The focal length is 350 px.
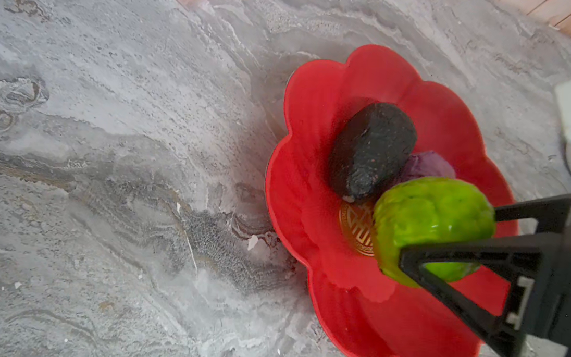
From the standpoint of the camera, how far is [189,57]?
0.957ft

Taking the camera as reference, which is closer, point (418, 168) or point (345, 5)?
point (418, 168)

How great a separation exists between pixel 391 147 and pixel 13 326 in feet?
0.917

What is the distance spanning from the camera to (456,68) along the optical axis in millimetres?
484

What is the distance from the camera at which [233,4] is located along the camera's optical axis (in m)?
0.335

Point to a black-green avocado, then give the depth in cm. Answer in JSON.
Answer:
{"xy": [371, 148], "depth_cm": 28.4}

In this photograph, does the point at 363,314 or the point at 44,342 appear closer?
the point at 44,342

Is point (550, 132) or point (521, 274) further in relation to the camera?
point (550, 132)

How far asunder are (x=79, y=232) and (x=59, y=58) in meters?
0.117

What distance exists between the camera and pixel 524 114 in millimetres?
531

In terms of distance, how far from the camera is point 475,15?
546 mm

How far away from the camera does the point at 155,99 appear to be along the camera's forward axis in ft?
0.862

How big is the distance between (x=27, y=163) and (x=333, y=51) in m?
0.292

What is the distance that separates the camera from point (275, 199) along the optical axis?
236mm

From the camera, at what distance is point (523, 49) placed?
1.915 feet

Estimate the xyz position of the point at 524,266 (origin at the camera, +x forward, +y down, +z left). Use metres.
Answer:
(0.191, 0.043, -0.116)

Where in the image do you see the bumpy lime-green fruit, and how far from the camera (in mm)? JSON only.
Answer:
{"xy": [434, 227], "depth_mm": 225}

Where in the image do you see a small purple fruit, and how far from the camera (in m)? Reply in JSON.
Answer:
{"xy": [431, 167], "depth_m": 0.309}

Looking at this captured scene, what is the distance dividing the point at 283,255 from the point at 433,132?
18.0cm

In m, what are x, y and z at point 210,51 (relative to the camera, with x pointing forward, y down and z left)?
(0.304, -0.097, 0.065)
